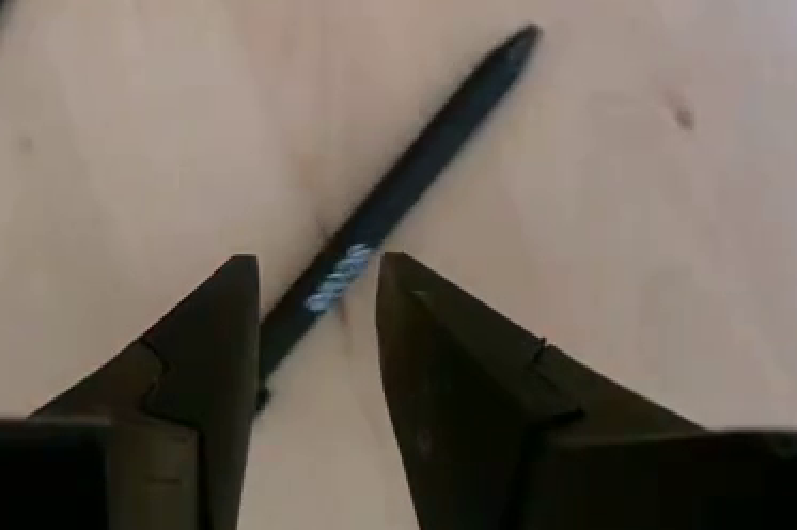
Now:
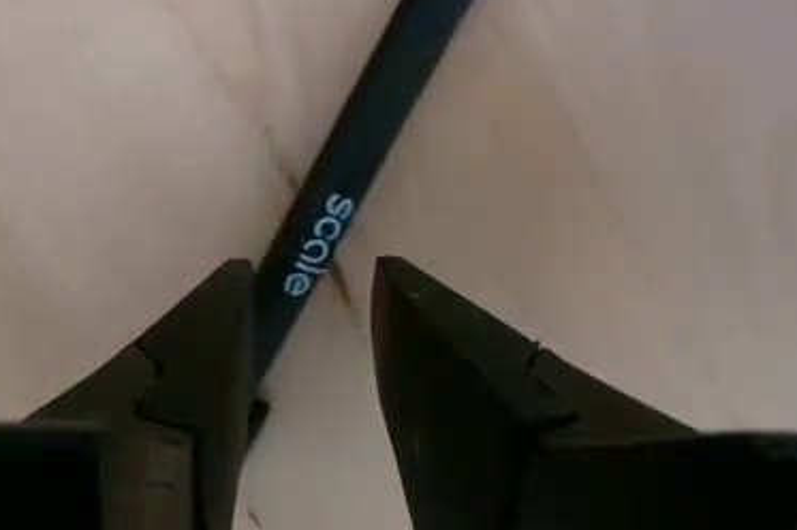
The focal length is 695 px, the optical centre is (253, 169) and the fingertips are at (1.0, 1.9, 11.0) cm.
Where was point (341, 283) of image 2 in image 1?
[344, 314]
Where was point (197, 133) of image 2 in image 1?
[265, 185]
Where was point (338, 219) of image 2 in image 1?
[356, 261]
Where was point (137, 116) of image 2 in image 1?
[224, 164]
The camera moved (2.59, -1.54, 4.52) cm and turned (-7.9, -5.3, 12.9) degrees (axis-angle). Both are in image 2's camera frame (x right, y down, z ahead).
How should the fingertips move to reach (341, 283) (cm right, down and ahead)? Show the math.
In image 1: (344, 314)
Lens distortion: small
Corrected for the turn = (344, 314) rotated by (7.9, 5.3, -12.9) degrees = (427, 188)
Shift in y = 188 - 283 = -95 px
Pixels from centre = 188 - 169 = 19 px
Depth = (focal length * move down - pixels from centre * move ahead) / shift = (695 * (-1.54) - 19 * 4.52) / (-95) = (-1070.3 - 85.88) / (-95) = -1156.18 / (-95) = 12.2 cm
Right of the camera = (x - centre x) * depth / focal length = (341 - 253) * 12.2 / 695 = 1.5 cm
Down from the camera = (y - centre y) * depth / focal length = (283 - 169) * 12.2 / 695 = 2.0 cm
From the fingertips = (right, down, depth) - fingertips = (1.5, 2.0, 12.2) - (1.0, 1.9, 11.0) = (0.5, 0.1, 1.2) cm
Is that point where the fingertips would close? maybe
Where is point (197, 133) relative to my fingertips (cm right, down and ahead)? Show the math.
In image 1: (265, 185)
Lens distortion: small
Corrected for the turn = (265, 185) rotated by (7.9, 5.3, -12.9) degrees = (322, 79)
Shift in x = 322 - 197 = 125 px
Pixels from centre = 322 - 253 = 69 px
Depth = (focal length * move right - pixels from centre * move ahead) / shift = (695 * 2.59 - 69 * 4.52) / 125 = (1800.05 - 311.88) / 125 = 1488.17 / 125 = 11.9 cm
Right of the camera = (x - centre x) * depth / focal length = (197 - 253) * 11.9 / 695 = -1.0 cm
Down from the camera = (y - centre y) * depth / focal length = (133 - 169) * 11.9 / 695 = -0.6 cm
From the fingertips = (right, down, depth) - fingertips = (-1.0, -0.6, 11.9) - (1.0, 1.9, 11.0) = (-2.0, -2.5, 0.9) cm
Is that point where the fingertips would close? no
